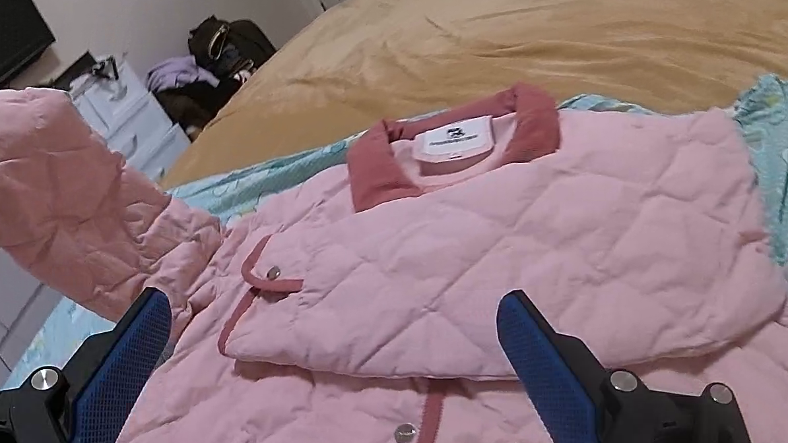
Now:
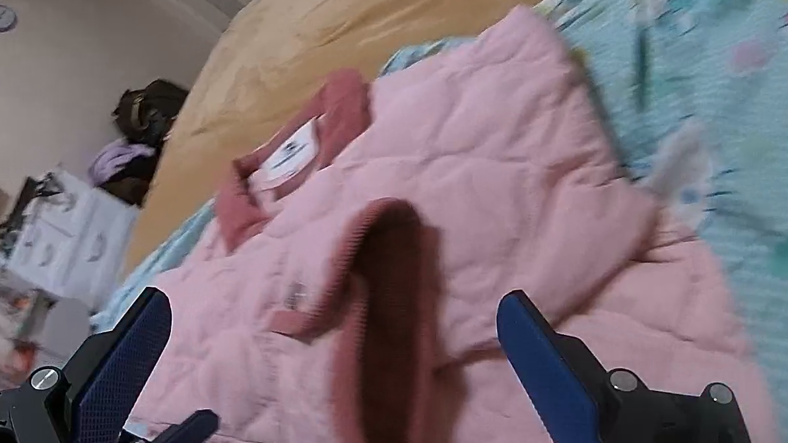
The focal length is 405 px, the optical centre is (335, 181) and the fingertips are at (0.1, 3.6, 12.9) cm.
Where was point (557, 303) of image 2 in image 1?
[731, 333]
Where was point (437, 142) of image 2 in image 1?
[660, 183]
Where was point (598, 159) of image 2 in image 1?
[768, 240]
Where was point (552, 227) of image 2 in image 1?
[736, 276]
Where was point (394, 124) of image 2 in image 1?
[619, 154]
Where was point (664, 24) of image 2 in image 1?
out of view
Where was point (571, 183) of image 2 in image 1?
[753, 250]
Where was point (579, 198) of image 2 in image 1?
[759, 261]
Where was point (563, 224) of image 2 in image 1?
[747, 276]
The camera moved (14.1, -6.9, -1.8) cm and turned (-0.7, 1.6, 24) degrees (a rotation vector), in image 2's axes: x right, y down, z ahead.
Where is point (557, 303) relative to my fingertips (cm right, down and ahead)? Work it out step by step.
Same point in image 1: (731, 333)
Lens distortion: too large to triangulate
Depth ≈ 15.9 cm
Right of the camera ≈ 10.2 cm
Down from the camera ≈ 5.6 cm
Offset = (right, down, depth) − fingertips = (10.2, 5.6, 15.9) − (0.1, 3.6, 12.9) = (10.1, 2.0, 3.0) cm
Between the fingers? no
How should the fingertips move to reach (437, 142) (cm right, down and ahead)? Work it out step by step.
Same point in image 1: (660, 183)
Lens distortion: too large to triangulate
Depth ≈ 24.1 cm
Right of the camera ≈ 6.2 cm
Down from the camera ≈ -2.4 cm
Offset = (right, down, depth) − fingertips = (6.2, -2.4, 24.1) − (0.1, 3.6, 12.9) = (6.1, -6.0, 11.2) cm
Between the fingers? no
